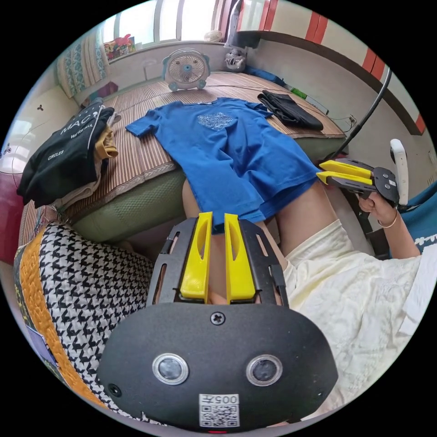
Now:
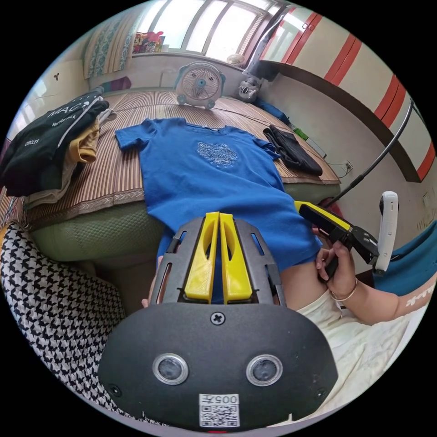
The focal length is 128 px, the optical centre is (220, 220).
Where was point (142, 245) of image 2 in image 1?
[172, 206]
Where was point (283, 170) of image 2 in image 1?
[281, 128]
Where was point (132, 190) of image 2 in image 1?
[157, 167]
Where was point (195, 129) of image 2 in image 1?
[192, 107]
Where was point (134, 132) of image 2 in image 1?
[142, 122]
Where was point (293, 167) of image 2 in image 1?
[292, 124]
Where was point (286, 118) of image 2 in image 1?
[280, 80]
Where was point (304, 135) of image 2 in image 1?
[302, 94]
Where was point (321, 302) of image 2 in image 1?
[329, 232]
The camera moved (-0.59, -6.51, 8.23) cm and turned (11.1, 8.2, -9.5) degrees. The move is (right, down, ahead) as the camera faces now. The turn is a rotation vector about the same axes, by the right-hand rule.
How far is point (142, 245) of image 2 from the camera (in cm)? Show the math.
Match in image 1: (172, 206)
Lens distortion: too large to triangulate
Depth by eye: about 29.1 cm
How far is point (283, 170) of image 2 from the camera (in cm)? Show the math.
Match in image 1: (281, 128)
Lens distortion: too large to triangulate
Depth by eye: about 52.4 cm
